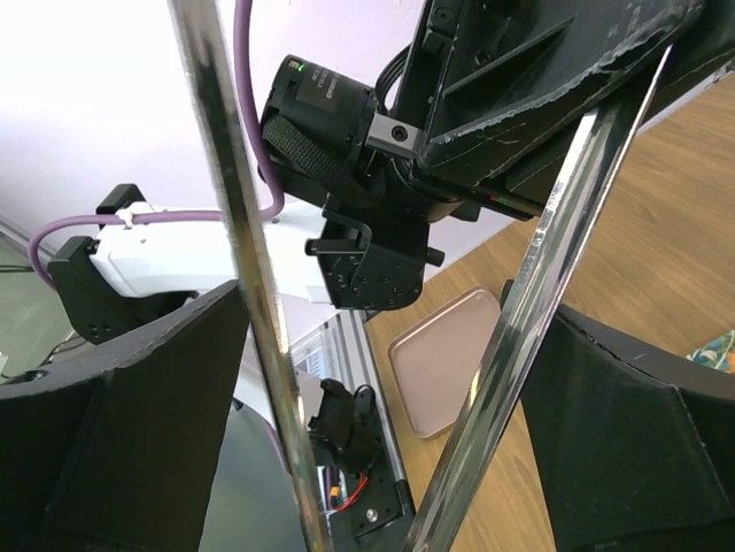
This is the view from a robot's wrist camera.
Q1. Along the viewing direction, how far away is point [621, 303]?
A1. Estimated at 56.1 cm.

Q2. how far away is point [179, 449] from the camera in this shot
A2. About 10.1 cm.

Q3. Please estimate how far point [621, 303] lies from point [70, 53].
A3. Just about 77.6 cm.

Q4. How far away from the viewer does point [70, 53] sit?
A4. The depth is 57.5 cm.

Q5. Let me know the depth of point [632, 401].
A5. Its depth is about 7.5 cm.

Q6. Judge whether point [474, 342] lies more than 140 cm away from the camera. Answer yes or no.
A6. No

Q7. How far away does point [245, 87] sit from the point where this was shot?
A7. I'd estimate 23.6 cm.

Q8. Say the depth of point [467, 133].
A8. 14.0 cm, roughly.

